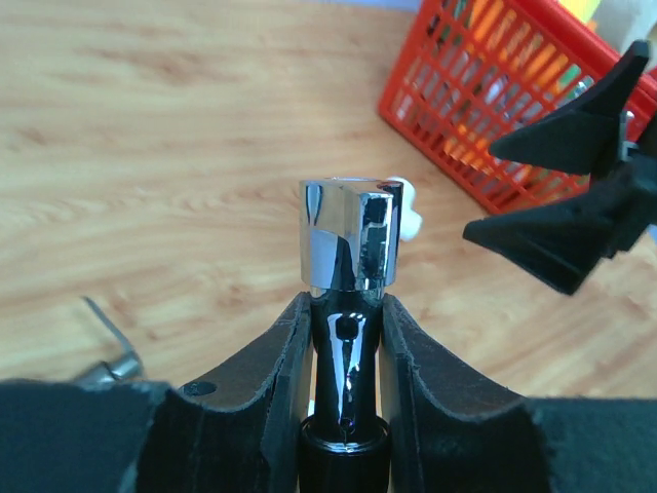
the spot at 549,307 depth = 20.9in
the spot at 461,194 camera distance = 22.6in
the spot at 384,349 observed depth = 5.1in
the spot at 465,253 depth value = 20.6in
the spot at 156,212 range from camera = 16.0in
measured distance the spot at 94,372 to the spot at 272,366 = 10.4in
true distance the spot at 156,212 to the spot at 549,307 = 18.0in
